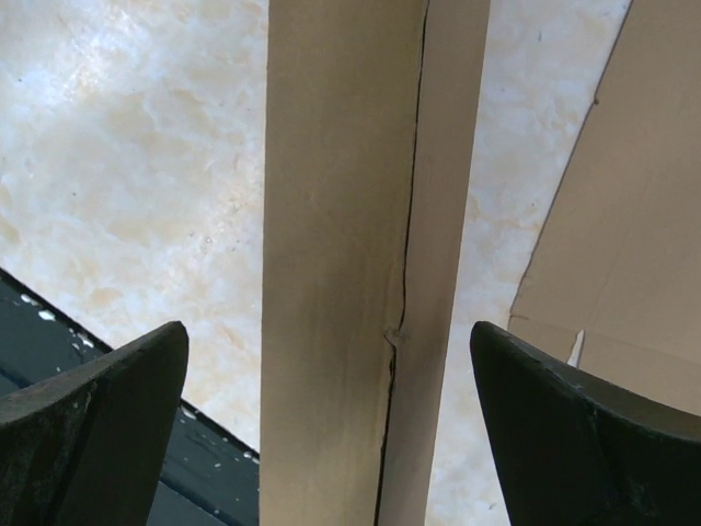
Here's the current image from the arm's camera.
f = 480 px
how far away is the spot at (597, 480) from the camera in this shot 0.078 metres
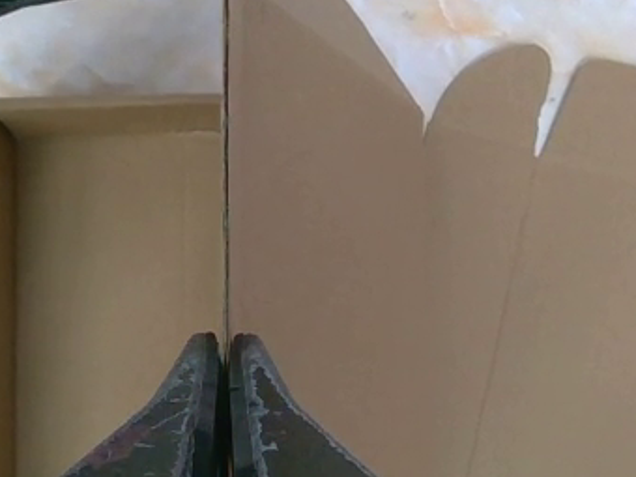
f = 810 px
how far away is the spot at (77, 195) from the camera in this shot 0.389 metres
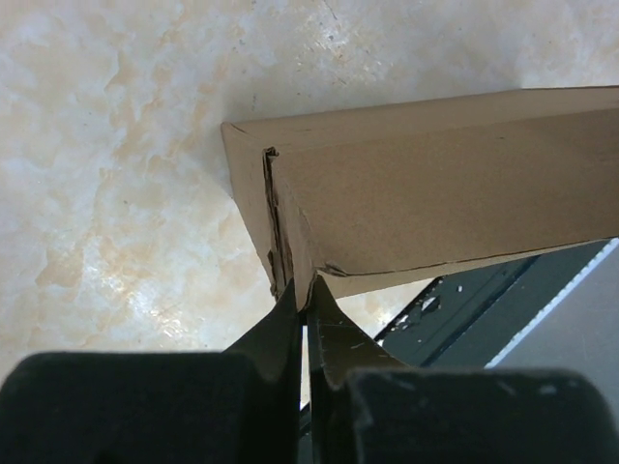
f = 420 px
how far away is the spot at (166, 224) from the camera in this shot 0.319 metres
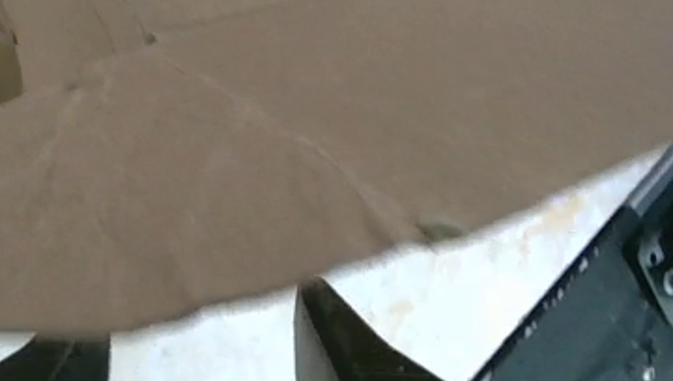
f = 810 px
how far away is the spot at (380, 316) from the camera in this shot 0.371 metres
